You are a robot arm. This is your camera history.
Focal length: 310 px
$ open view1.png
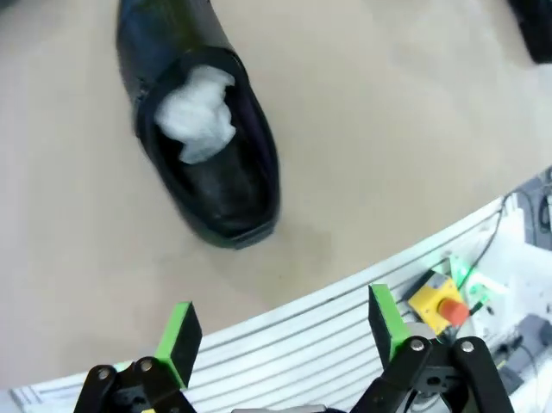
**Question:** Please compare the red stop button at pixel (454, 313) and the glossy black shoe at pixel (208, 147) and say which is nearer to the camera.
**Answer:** The glossy black shoe.

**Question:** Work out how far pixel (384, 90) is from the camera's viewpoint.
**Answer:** 291 mm.

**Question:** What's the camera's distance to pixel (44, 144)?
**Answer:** 221 mm.

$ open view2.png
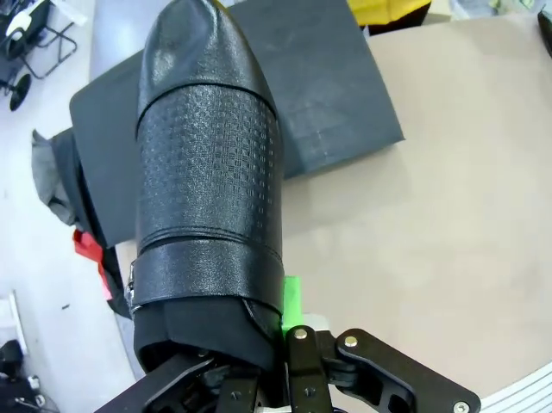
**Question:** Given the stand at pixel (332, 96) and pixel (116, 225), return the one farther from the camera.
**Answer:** Pixel (116, 225).

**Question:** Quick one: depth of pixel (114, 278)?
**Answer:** 887 mm.

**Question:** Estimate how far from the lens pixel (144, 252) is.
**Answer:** 117 mm.

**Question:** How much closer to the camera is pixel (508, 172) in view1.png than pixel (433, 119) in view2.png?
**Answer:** 59 mm.

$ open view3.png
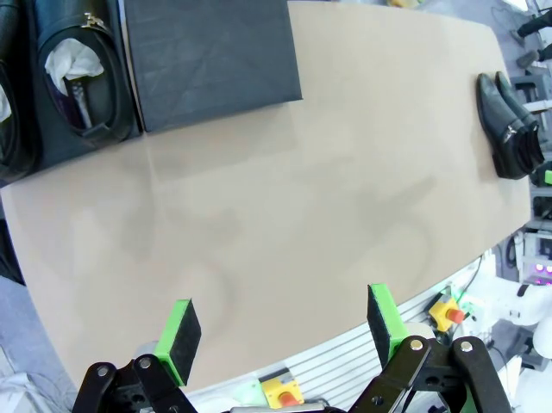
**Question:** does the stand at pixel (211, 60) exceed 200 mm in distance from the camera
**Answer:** Yes.

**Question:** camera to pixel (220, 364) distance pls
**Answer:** 461 mm.

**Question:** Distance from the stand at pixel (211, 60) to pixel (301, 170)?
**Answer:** 217 mm.

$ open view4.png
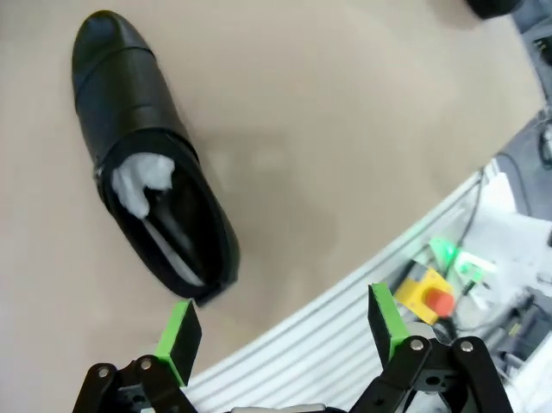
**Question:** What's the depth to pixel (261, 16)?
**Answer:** 269 mm.

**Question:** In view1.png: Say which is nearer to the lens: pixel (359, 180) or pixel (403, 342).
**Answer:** Pixel (403, 342).

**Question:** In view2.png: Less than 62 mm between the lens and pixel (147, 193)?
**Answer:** No.

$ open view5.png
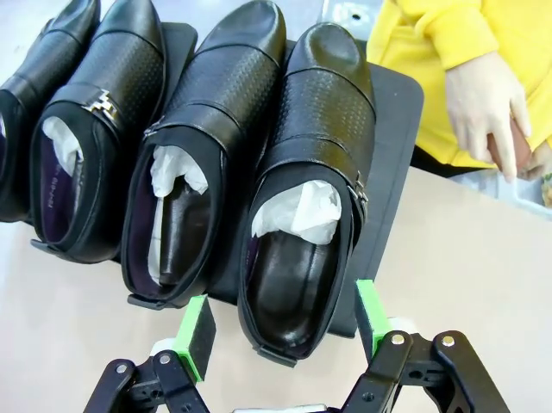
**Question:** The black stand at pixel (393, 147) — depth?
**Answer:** 265 mm.

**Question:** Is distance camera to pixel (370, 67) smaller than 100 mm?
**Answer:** No.

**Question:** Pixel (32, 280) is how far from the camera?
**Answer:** 331 mm.

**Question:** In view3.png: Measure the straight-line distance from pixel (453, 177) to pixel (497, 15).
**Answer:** 2732 mm.

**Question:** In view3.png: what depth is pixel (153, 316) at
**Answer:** 423 mm.

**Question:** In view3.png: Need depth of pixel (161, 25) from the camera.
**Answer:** 316 mm.

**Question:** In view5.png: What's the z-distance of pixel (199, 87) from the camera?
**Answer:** 206 mm.

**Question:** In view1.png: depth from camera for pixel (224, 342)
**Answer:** 427 mm.

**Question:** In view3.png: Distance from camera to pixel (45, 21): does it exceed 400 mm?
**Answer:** No.

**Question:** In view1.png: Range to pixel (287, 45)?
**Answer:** 264 mm.

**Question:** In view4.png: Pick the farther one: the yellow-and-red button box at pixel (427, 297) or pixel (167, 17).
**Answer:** The yellow-and-red button box at pixel (427, 297).

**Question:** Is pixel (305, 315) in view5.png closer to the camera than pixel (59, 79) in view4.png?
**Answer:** Yes.

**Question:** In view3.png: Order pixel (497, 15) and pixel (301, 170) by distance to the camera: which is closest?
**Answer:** Pixel (301, 170).

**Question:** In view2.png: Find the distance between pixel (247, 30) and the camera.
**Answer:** 358 mm.

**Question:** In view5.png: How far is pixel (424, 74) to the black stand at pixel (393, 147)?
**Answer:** 209 mm.

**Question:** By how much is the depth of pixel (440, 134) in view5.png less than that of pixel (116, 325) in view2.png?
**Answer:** 1012 mm.

